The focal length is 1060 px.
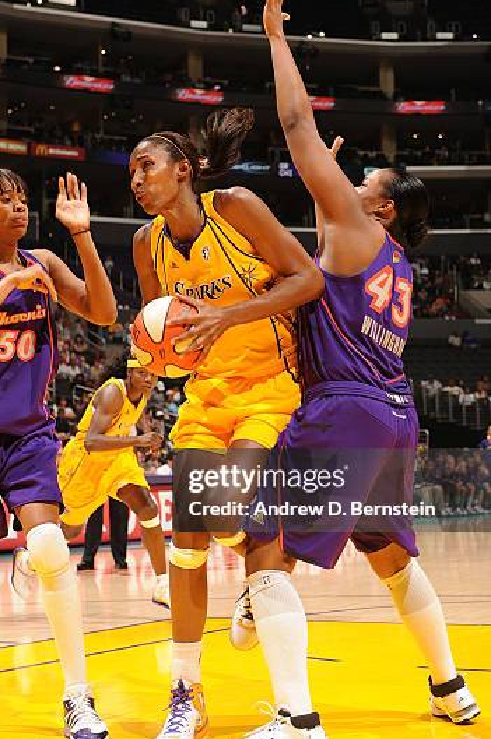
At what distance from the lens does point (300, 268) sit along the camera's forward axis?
13.5 feet

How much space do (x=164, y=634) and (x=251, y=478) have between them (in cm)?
340

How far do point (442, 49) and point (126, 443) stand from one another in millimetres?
35298

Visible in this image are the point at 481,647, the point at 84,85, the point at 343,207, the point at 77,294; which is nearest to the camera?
the point at 343,207

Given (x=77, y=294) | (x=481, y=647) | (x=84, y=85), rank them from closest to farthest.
(x=77, y=294) → (x=481, y=647) → (x=84, y=85)

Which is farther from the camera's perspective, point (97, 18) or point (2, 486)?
point (97, 18)

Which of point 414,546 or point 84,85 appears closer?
point 414,546

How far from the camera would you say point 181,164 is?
4423 millimetres

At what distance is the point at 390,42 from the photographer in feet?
132

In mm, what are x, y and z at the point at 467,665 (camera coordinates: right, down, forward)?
(1192, 1588, 5732)

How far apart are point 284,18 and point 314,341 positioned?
1338 millimetres

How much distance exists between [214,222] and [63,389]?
18.6m

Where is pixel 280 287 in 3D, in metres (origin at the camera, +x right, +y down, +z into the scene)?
(0.13, -0.32, 4.05)

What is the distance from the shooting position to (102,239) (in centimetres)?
3726

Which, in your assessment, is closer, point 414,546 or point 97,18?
point 414,546

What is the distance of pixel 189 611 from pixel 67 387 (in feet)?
60.6

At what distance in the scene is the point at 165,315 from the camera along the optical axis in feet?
13.0

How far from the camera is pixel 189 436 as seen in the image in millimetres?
4333

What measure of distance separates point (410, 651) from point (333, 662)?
22.4 inches

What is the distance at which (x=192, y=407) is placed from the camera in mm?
4394

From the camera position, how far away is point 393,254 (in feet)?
14.5

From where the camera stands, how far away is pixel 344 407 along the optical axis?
4104 mm

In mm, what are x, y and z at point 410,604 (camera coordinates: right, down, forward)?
(696, 990, 4502)
